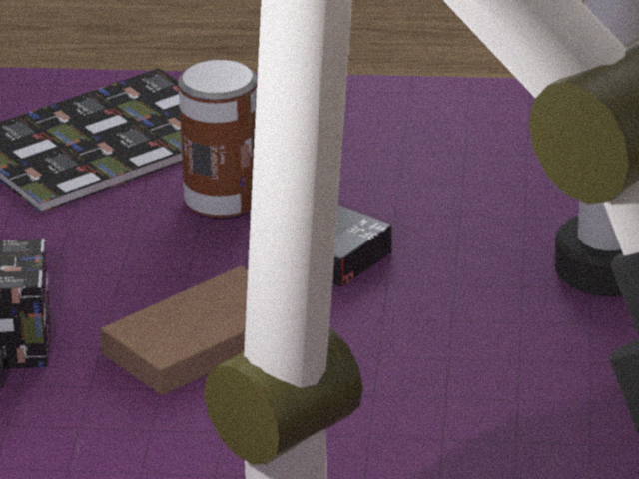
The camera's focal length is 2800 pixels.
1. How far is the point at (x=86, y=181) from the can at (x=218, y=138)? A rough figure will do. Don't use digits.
Fifteen centimetres
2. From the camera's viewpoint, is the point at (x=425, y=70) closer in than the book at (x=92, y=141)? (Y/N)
N
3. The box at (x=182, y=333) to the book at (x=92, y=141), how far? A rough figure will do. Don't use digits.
Thirty-five centimetres
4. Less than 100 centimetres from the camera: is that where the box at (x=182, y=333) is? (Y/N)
N
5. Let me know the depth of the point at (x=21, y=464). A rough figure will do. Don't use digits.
Two hundred eight centimetres
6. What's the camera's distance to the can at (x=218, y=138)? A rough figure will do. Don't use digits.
Two hundred thirty-three centimetres
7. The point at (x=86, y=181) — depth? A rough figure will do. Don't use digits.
Two hundred forty-two centimetres
